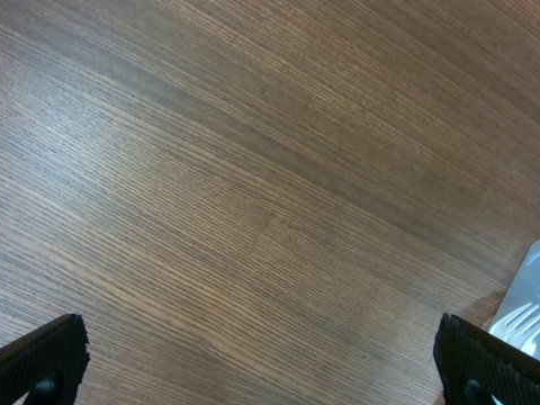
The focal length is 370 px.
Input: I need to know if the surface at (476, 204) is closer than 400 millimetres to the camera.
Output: Yep
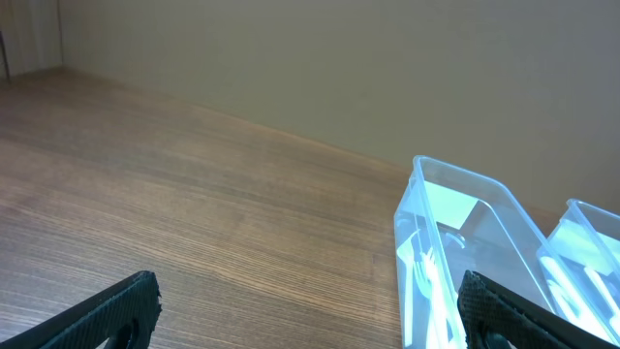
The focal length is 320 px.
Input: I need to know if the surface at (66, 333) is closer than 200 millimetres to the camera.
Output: Yep
